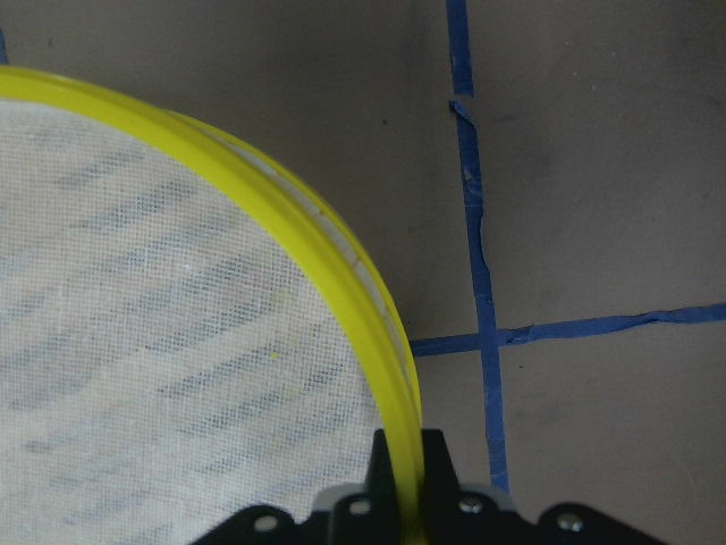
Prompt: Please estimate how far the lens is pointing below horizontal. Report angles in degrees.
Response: approx. 80°

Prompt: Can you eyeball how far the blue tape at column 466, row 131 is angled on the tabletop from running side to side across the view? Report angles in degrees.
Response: approx. 82°

